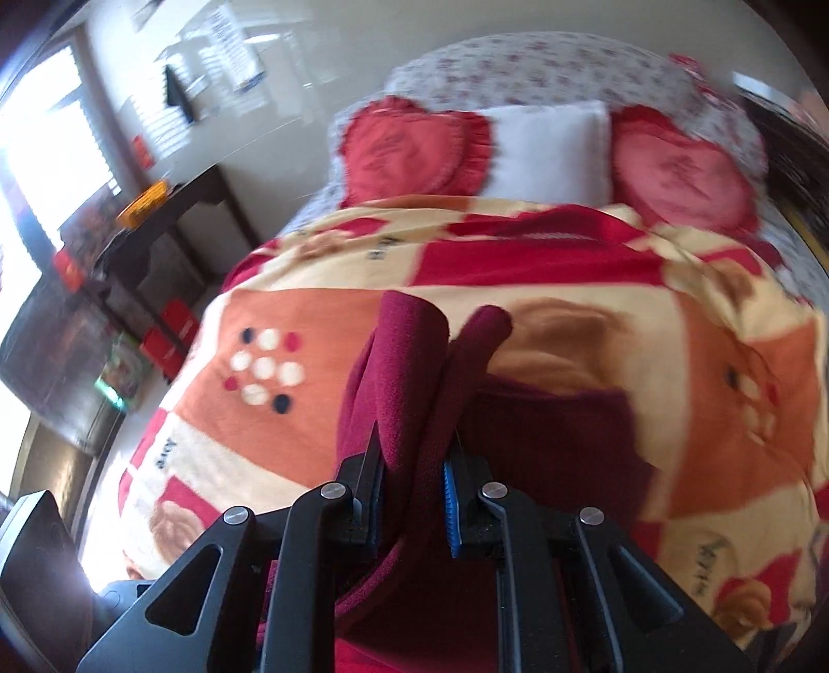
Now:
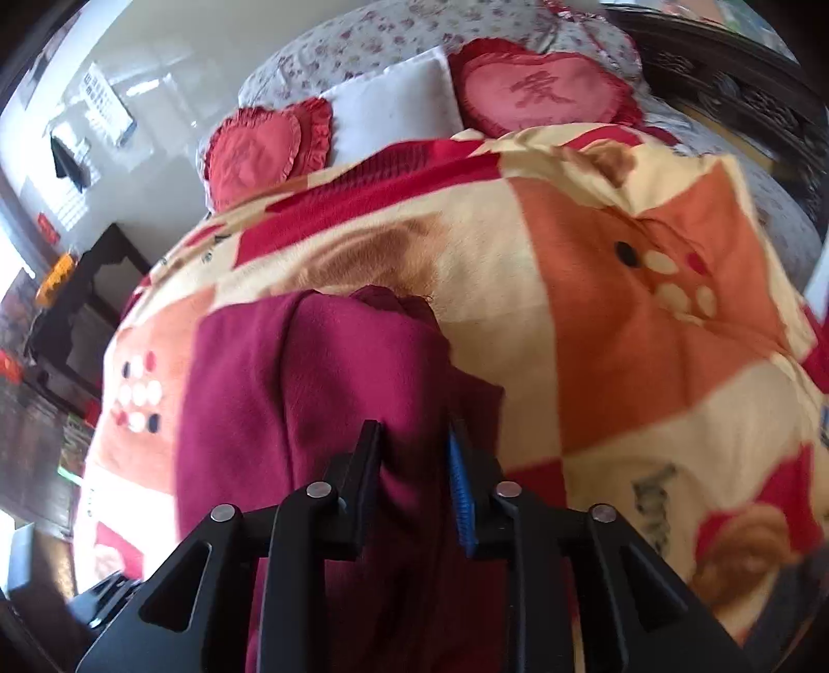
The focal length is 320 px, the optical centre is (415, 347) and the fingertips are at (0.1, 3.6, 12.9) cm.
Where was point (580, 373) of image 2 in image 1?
[693, 468]
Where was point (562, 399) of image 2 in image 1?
[677, 482]
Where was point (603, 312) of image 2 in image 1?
[717, 429]
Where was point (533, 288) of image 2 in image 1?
[683, 402]
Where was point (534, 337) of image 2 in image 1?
[675, 437]
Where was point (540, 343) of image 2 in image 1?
[677, 442]
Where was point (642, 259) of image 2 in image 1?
[739, 382]
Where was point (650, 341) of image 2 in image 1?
[734, 455]
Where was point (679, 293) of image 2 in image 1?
[754, 415]
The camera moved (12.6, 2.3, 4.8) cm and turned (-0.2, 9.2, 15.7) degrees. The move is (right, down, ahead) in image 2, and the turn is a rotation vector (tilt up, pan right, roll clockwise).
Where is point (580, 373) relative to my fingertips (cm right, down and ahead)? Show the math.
Match in image 1: (693, 468)
Lens distortion: too large to triangulate
Depth by eye ≈ 17.1 cm
Right of the camera ≈ 9.7 cm
Down from the camera ≈ 1.5 cm
From the fingertips = (right, down, depth) - fingertips = (9.7, 1.5, 17.1) - (0.1, 3.6, 12.9) = (9.6, -2.1, 4.2) cm
Between the fingers? no
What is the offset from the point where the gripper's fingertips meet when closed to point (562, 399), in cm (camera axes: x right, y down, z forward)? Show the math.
Match in image 1: (677, 482)
Lens distortion: too large to triangulate
Depth by eye ≈ 17.0 cm
Right of the camera ≈ 8.5 cm
Down from the camera ≈ 3.0 cm
From the fingertips = (right, down, depth) - fingertips = (8.5, 3.0, 17.0) - (0.1, 3.6, 12.9) = (8.4, -0.6, 4.1) cm
Between the fingers? no
